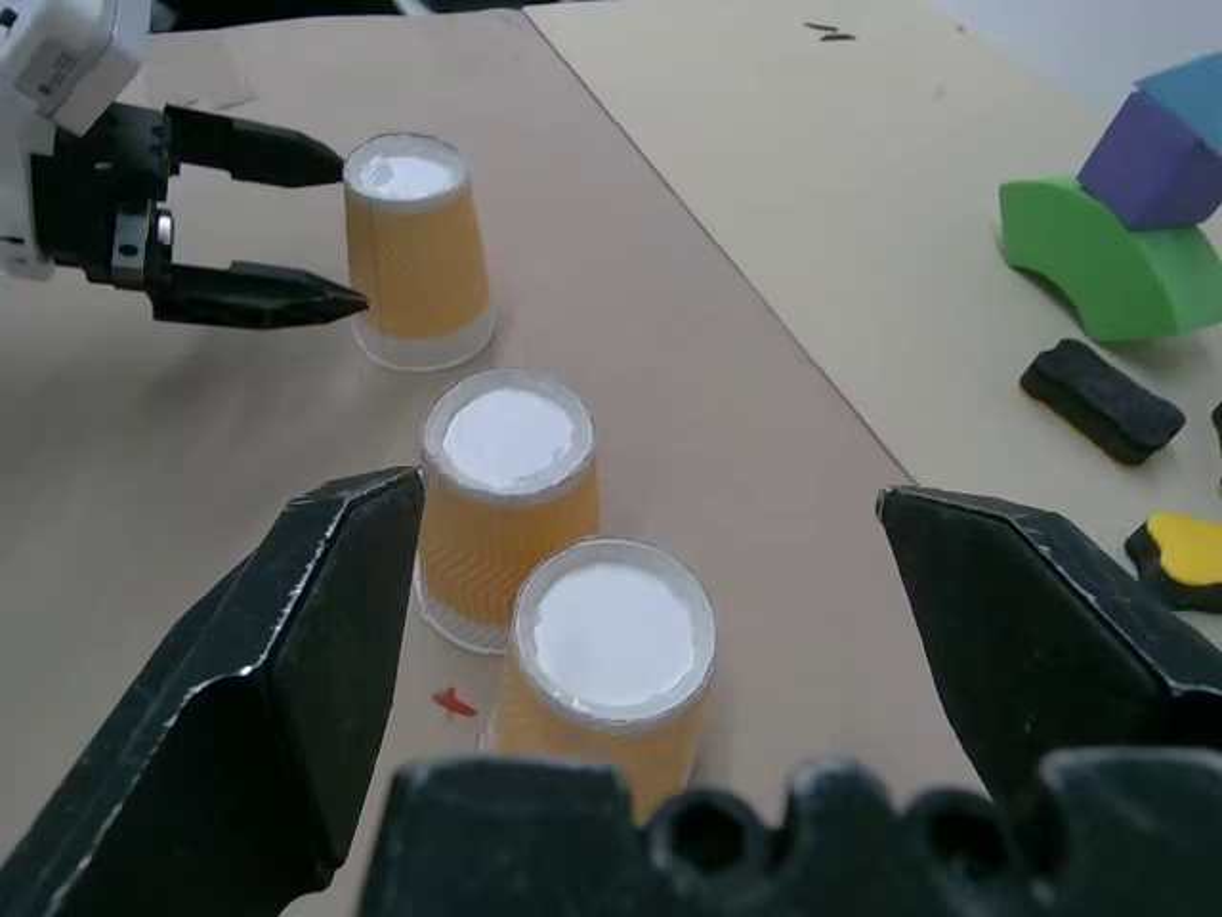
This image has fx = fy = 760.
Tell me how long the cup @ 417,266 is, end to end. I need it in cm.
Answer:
10.1 cm end to end.
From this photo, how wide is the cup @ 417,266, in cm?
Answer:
Maybe 5.5 cm.
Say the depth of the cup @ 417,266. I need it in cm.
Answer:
About 31.5 cm from the camera.
